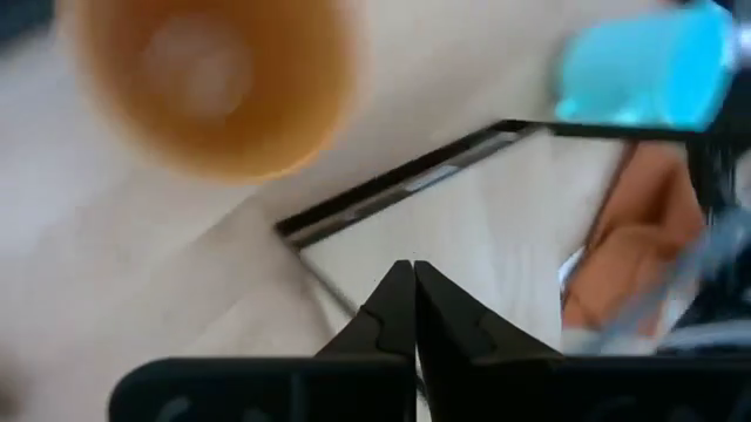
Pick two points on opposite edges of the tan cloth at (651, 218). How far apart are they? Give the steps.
Physical span ≈ 21.6 cm
Edge pixels: (607, 320), (680, 154)
Apparent span = √((680 − 607)² + (320 − 154)²) = 181 px
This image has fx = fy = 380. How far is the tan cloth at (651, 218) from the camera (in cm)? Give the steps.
Depth = focal length × physical span ÷ apparent span = 380 × 21.6 ÷ 181 = 45.3 cm
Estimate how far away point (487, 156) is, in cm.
24.4
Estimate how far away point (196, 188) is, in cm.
20.3
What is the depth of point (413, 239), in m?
0.228
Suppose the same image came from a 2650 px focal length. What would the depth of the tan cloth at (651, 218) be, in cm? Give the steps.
Depth = focal length × physical span ÷ apparent span = 2650 × 21.6 ÷ 181 = 316.2 cm
